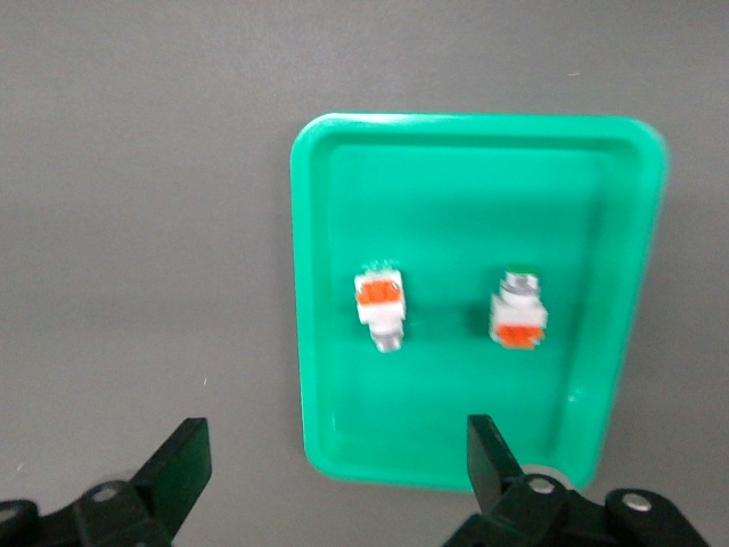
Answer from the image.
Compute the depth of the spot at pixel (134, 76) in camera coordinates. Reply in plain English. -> I'd estimate 34.3 centimetres.
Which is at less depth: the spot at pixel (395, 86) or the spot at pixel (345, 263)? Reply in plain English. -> Should be the spot at pixel (395, 86).
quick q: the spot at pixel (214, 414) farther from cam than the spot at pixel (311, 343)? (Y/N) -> Y
